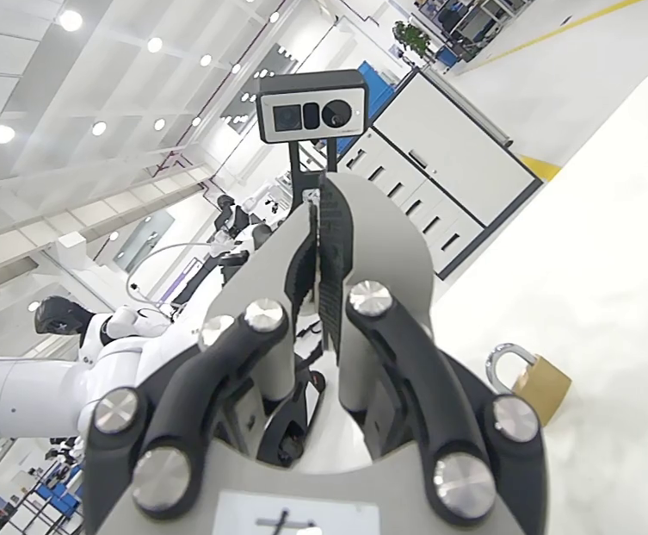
Query: Is the spot at x=101, y=270 located more distant from the camera compared to the brass lock at x=540, y=382? Return a boolean.
Result: true
Query: I'd like the distance from the camera to the spot at x=132, y=52. Tell me briefly.
Result: Estimated at 4.09 metres.
Query: What's the camera's distance to the spot at x=374, y=21? Answer in a sentence.
Result: The camera is 5.71 metres from the spot at x=374, y=21.
